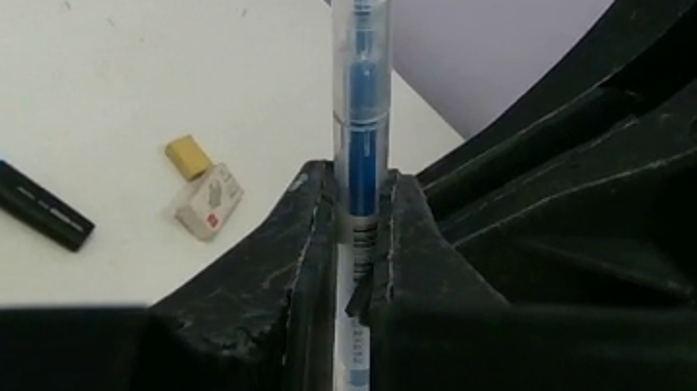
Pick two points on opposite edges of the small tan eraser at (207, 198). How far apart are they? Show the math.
Actual span ≈ 3.8 cm
Opposite edges: (192, 183), (227, 218)
Span in the image = √((227 - 192)² + (218 - 183)²) = 49 px
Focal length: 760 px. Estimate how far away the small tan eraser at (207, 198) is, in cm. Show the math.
Depth = focal length · actual span / span in the image = 760 · 3.8 / 49 = 58.9 cm
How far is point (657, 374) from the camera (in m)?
0.032
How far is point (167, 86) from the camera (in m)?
0.631
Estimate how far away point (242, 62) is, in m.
0.703
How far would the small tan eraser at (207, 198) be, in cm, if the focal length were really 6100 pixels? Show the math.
Depth = focal length · actual span / span in the image = 6100 · 3.8 / 49 = 473.1 cm
